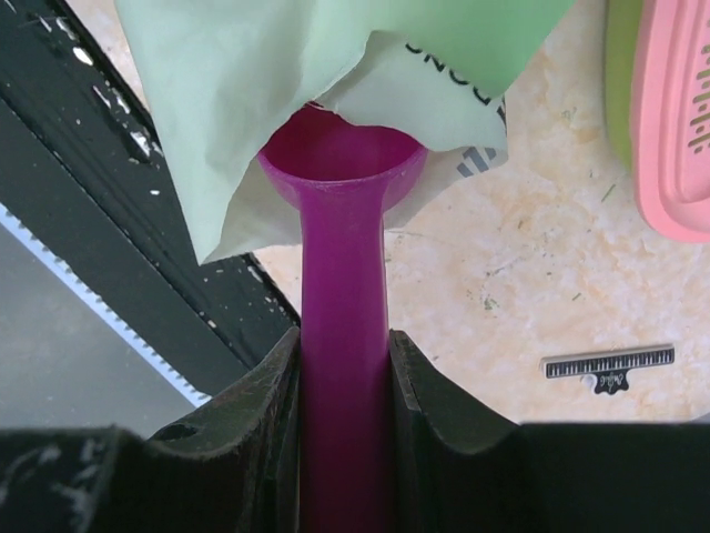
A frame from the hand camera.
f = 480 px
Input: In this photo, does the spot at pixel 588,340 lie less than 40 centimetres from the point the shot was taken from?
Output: Nope
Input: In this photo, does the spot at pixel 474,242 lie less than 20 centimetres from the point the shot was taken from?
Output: Nope
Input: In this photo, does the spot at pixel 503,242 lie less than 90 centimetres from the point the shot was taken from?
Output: Yep
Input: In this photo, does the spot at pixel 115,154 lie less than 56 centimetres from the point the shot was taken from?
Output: Yep
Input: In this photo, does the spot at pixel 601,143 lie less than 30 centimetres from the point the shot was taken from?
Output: Nope
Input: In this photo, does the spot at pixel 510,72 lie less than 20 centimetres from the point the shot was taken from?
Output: Yep
